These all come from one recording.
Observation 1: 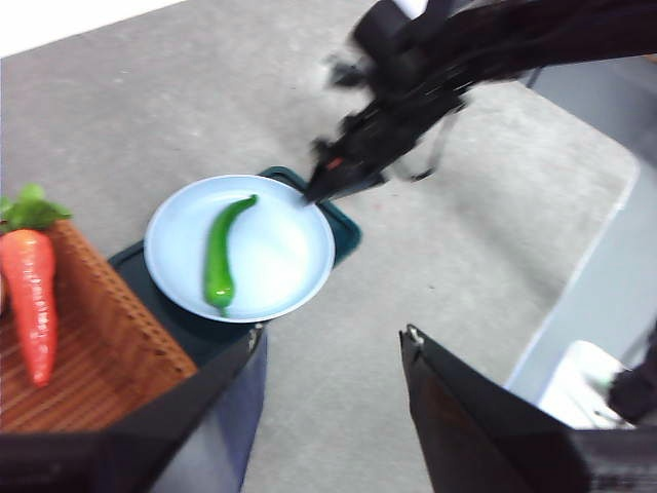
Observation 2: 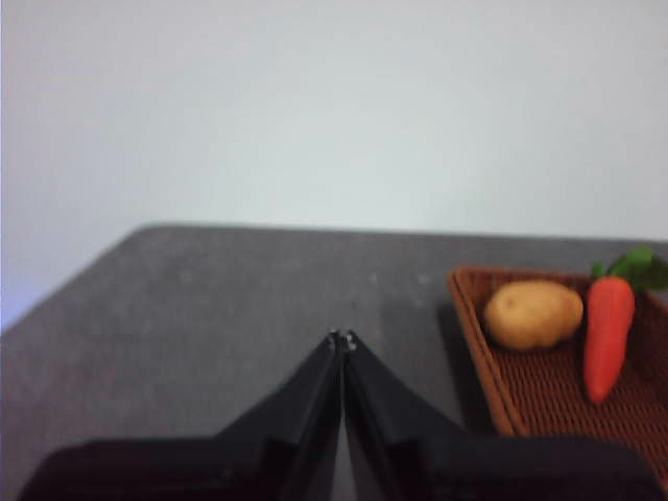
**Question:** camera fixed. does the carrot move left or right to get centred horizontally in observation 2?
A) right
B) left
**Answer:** B) left

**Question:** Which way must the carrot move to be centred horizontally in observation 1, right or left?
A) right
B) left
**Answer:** A) right

